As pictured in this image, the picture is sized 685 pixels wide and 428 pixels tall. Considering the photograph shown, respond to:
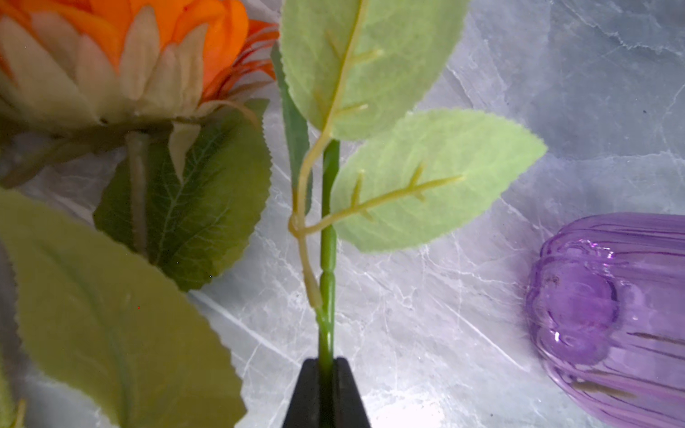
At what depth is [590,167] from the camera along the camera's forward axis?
0.711ft

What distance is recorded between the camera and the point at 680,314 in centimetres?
12.9

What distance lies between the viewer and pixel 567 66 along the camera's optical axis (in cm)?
21.5

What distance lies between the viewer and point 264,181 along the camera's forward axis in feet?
0.358

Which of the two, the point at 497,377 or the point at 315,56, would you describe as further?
the point at 497,377

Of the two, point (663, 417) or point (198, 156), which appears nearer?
point (198, 156)

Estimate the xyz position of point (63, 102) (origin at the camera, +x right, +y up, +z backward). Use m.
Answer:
(-0.072, 0.027, -0.074)

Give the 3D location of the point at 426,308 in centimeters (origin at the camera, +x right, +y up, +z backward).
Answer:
(4.5, -4.7, -16.9)

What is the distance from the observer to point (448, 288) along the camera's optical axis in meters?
0.174

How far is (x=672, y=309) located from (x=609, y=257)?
0.090ft

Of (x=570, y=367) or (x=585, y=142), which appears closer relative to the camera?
(x=570, y=367)

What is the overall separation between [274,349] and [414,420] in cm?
8.3

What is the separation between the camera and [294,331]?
144mm

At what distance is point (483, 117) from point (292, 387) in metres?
0.132

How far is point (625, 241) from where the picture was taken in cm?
15.2

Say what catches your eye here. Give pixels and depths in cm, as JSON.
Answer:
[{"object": "orange flower", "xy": [113, 44], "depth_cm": 6.8}]

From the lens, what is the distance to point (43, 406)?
112 millimetres

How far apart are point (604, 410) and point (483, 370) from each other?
0.058 metres
